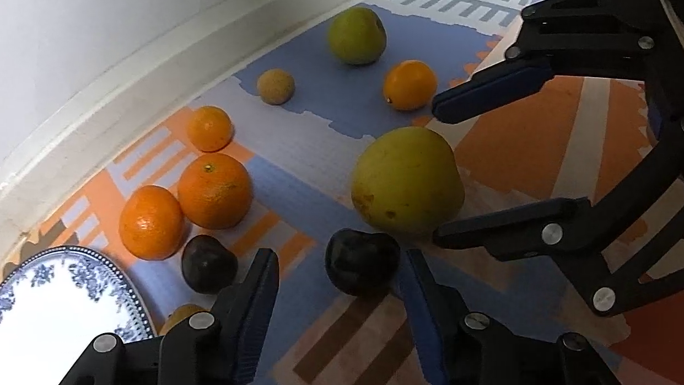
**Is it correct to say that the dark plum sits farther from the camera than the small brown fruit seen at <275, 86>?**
No

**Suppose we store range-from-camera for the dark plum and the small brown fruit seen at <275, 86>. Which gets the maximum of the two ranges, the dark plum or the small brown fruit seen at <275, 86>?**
The small brown fruit

